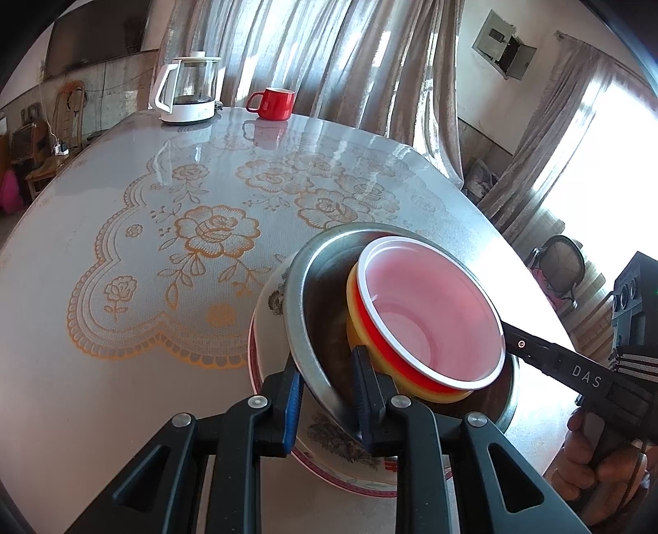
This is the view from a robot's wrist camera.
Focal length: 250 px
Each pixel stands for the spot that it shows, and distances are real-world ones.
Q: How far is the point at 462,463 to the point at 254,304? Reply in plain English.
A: Between the point at 462,463 and the point at 254,304, the distance is 17.7 cm.
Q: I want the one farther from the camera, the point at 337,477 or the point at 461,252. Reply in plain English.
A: Of the point at 337,477 and the point at 461,252, the one with the larger depth is the point at 461,252.
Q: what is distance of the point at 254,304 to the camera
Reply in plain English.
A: The distance from the camera to the point at 254,304 is 19.6 cm.
